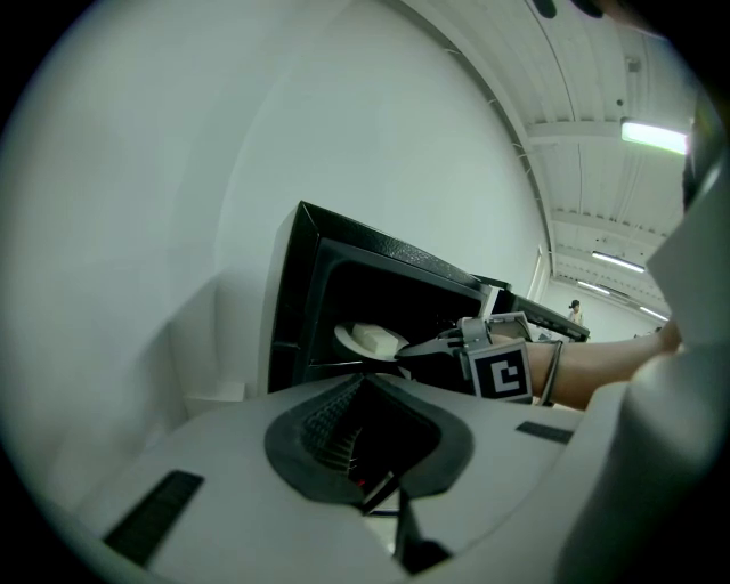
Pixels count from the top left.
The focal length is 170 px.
The surface at column 456, row 184 appears at a camera distance of 798 mm.
Looking through the camera, the surface at column 308, row 242 is about 115 mm away.
The Euclidean distance from the surface at column 451, row 324 to the surface at column 269, row 212 measures 587 mm.
A straight line from the surface at column 308, row 242 to the surface at column 381, row 267 would be 67 mm long.
In the comparison between the surface at column 381, row 267 and the surface at column 269, row 212, the closer to the camera is the surface at column 381, row 267.
The depth of the surface at column 451, row 324 is 326 mm.
The straight-line distance between the surface at column 456, row 184 and the surface at column 227, row 218 is 1066 mm.
